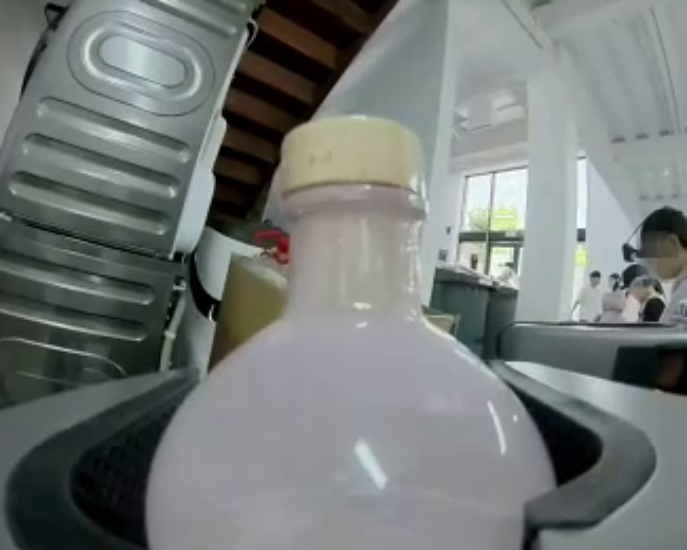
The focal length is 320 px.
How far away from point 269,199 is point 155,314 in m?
2.04

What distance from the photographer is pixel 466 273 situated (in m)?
1.45

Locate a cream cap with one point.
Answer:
(351, 157)

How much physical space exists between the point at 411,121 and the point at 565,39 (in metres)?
1.42

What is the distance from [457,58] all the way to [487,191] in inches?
131.92

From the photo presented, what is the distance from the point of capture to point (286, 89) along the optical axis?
168.9 cm

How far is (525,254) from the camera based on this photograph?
5.376 ft

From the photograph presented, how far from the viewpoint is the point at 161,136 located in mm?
672

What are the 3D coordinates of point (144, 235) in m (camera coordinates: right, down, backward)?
(-0.473, -0.079, -0.689)

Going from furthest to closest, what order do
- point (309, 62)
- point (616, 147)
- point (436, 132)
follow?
point (616, 147)
point (309, 62)
point (436, 132)

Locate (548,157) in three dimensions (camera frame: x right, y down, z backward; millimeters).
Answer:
(1196, -639, -1565)

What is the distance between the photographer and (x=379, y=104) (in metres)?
1.51

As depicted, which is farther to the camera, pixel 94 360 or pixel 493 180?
pixel 493 180

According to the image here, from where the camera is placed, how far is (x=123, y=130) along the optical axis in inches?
24.32

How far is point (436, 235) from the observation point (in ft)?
3.93

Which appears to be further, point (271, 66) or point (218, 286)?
point (271, 66)

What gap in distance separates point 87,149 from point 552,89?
2284 millimetres

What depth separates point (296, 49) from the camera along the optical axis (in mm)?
1469
